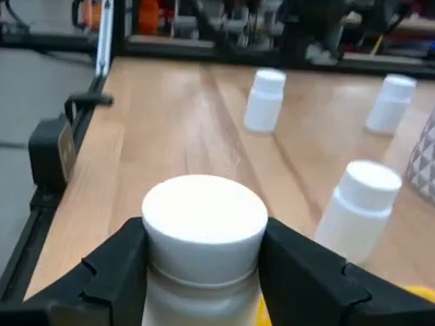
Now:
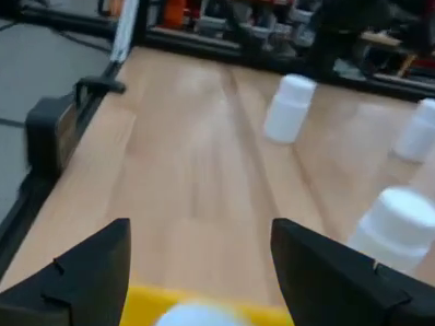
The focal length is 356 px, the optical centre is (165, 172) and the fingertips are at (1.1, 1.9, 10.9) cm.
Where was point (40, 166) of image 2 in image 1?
[47, 183]
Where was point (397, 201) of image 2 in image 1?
[360, 173]
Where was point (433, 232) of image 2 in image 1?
[393, 195]
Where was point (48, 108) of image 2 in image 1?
[49, 129]
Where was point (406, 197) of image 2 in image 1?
[368, 167]
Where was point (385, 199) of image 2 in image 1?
[350, 172]
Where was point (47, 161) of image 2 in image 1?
[53, 177]
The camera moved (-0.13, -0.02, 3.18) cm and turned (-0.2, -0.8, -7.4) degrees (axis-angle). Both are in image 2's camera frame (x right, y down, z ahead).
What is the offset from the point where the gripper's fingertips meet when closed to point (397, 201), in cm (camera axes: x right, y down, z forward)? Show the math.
Same point in image 1: (360, 173)
Lens distortion: small
Corrected for the turn = (360, 173) rotated by (0.2, 0.8, 7.4) degrees = (365, 197)
Shift in x = 365 − 397 = -32 px
Pixels from centre = 365 − 165 = 200 px
Depth = (focal length × move right − pixels from centre × move ahead) ÷ shift = (356 × (-0.13) − 200 × 3.18) ÷ (-32) = (-46.28 − 636) ÷ (-32) = -682.28 ÷ (-32) = 21.3 cm
Right of the camera = (x − centre x) × depth ÷ focal length = (397 − 165) × 21.3 ÷ 356 = 13.9 cm
Down from the camera = (y − centre y) × depth ÷ focal length = (201 − 172) × 21.3 ÷ 356 = 1.7 cm
Offset = (right, down, depth) − fingertips = (13.9, 1.7, 21.3) − (1.1, 1.9, 10.9) = (12.8, -0.2, 10.4) cm
Would closing now pinch that exact spot? no
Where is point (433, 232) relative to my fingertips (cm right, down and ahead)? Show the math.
Same point in image 1: (393, 195)
Lens distortion: small
Corrected for the turn = (393, 195) rotated by (0.2, 0.8, 7.4) degrees = (395, 224)
Shift in x = 395 − 433 = -38 px
Pixels from centre = 395 − 165 = 230 px
Depth = (focal length × move right − pixels from centre × move ahead) ÷ shift = (356 × (-0.13) − 230 × 3.18) ÷ (-38) = (-46.28 − 731.4) ÷ (-38) = -777.68 ÷ (-38) = 20.5 cm
Right of the camera ≈ 15.6 cm
Down from the camera ≈ 3.5 cm
Offset = (right, down, depth) − fingertips = (15.6, 3.5, 20.5) − (1.1, 1.9, 10.9) = (14.5, 1.6, 9.6) cm
Would closing now pinch that exact spot? no
